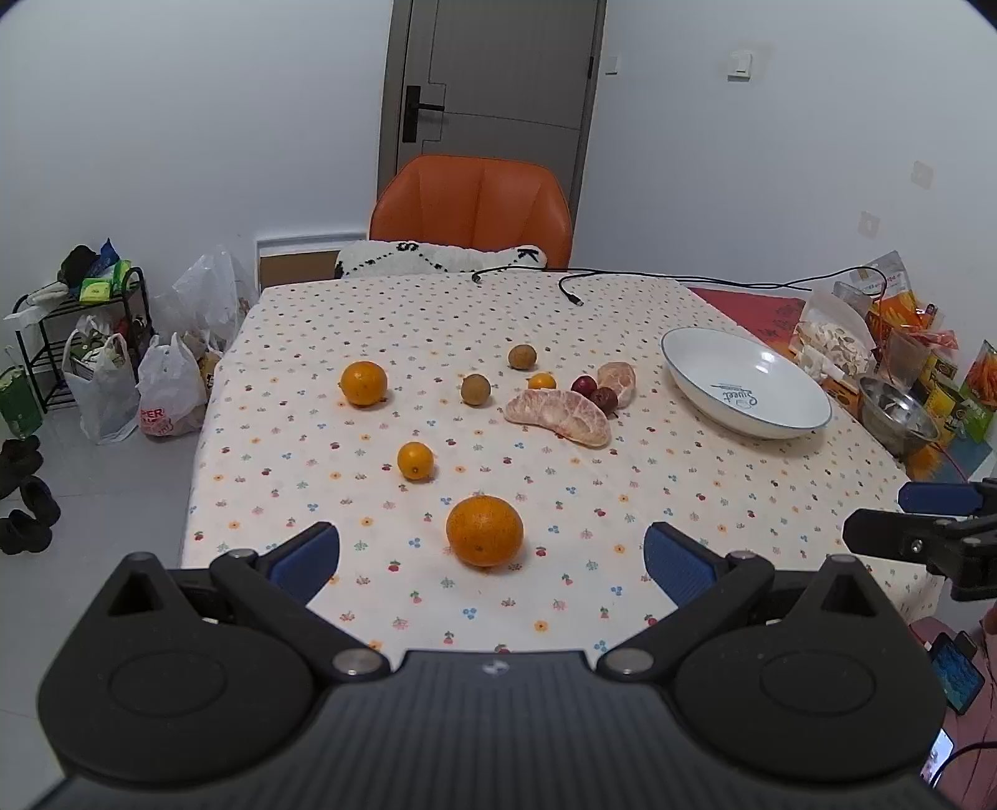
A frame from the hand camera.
the small orange fruit located at column 483, row 524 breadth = 1.7 in
approx. length of the peeled citrus segment located at column 569, row 414 = 3.3 in
the peeled citrus segment located at column 569, row 414 distance from viewpoint = 14.9 in
closer to camera (the plate vs the small orange fruit located at column 483, row 524) = the small orange fruit
